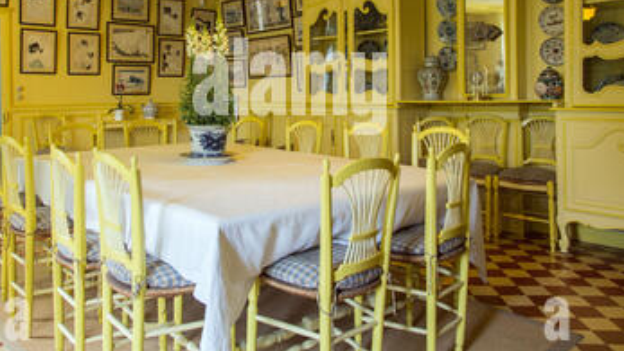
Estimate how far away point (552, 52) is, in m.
4.086
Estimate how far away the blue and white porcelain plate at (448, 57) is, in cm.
468.0
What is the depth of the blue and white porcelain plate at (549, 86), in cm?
400.8
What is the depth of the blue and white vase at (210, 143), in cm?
304.3
